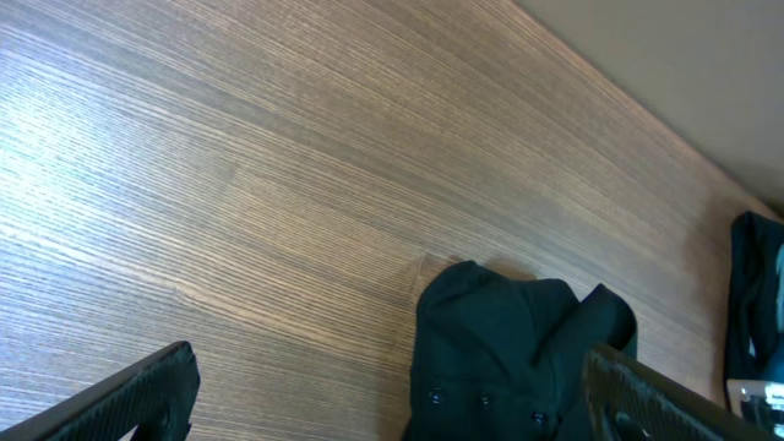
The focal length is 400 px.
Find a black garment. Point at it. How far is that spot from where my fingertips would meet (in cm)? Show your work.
Where the fingertips would meet: pixel (388, 362), depth ≈ 9.5 cm
Black garment: pixel (757, 233), depth ≈ 52.2 cm
Forward = object depth - fingertip depth = 52.2 - 9.5 = 42.7 cm
Right of the fingertips ≈ 48.6 cm
Down from the fingertips ≈ -1.8 cm
Straight-line distance = sqrt(forward^2 + right^2 + down^2) = sqrt(42.7^2 + 48.6^2 + (-1.8)^2) = 64.7 cm
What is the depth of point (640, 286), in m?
0.45
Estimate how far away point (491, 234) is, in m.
0.37
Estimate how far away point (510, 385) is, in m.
0.30
